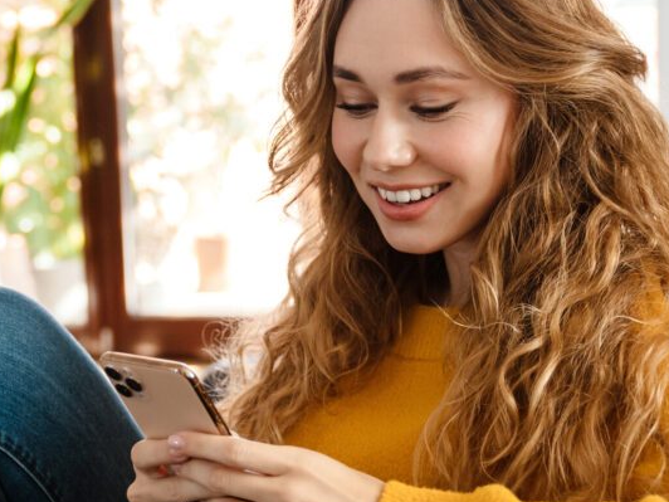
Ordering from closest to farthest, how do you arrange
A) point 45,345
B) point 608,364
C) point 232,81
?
1. point 608,364
2. point 45,345
3. point 232,81

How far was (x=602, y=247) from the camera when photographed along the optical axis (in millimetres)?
1123

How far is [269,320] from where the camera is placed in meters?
1.46

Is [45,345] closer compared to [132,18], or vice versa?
[45,345]

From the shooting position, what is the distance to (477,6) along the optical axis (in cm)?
115

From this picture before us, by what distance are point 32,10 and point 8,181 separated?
0.70m

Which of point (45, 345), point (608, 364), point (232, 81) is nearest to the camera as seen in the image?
point (608, 364)

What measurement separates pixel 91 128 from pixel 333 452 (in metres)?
3.45

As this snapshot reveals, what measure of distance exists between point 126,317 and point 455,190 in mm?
3518

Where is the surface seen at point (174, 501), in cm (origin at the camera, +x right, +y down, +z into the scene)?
(-13, 21, 102)

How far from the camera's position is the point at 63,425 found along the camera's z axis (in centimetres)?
124

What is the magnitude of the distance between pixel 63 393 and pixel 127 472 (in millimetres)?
116

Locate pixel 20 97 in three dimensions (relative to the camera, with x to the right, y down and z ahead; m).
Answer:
(-1.00, -0.49, 4.00)

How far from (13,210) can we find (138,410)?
3.78 meters

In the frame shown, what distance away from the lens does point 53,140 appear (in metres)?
4.56

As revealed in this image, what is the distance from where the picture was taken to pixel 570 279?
1.10 metres

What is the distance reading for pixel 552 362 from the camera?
105 centimetres

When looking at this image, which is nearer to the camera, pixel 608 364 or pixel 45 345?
pixel 608 364

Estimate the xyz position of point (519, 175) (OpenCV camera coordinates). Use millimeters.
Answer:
(178, -72, 1206)

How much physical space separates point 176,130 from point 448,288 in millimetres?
3265

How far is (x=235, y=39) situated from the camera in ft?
14.7

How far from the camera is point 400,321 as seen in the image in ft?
4.37

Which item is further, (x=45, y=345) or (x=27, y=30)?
(x=27, y=30)
